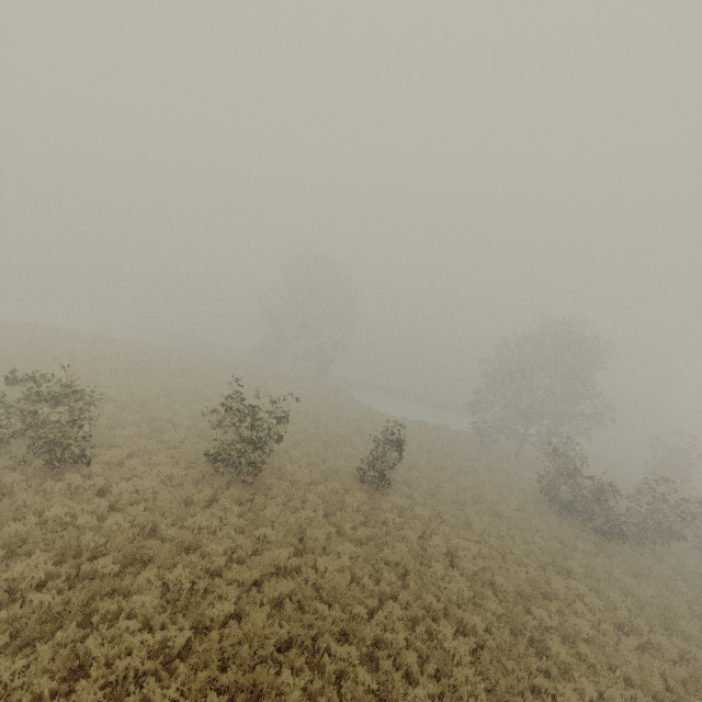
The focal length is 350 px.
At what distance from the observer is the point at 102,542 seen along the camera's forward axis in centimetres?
814

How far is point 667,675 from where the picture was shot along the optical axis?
980cm

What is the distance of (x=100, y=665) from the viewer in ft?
18.8

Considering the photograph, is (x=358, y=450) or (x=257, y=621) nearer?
(x=257, y=621)

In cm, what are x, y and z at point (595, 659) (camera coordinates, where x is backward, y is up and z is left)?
(-915, -805, -636)

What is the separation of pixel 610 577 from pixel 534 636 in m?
8.50

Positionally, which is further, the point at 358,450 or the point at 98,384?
the point at 358,450

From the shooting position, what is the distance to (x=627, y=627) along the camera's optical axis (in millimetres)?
11617

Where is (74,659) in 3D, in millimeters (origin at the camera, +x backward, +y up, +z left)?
(-5629, -4952, 4442)

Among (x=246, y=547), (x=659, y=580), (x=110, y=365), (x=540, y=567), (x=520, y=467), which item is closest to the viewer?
(x=246, y=547)

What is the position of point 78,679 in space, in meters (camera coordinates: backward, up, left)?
(-5.79, -5.42, 4.50)

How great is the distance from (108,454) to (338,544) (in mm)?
8792

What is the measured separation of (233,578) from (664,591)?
682 inches

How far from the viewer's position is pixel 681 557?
1961 cm

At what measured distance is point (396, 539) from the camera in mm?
12477

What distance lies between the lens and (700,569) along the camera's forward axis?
18484 mm

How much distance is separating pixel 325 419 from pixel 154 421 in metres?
13.0

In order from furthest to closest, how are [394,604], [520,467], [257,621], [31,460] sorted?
1. [520,467]
2. [31,460]
3. [394,604]
4. [257,621]

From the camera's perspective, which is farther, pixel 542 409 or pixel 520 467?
pixel 542 409

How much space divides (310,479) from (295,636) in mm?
8639

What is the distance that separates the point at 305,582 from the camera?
9.25m

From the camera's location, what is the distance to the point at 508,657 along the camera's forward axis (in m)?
8.60
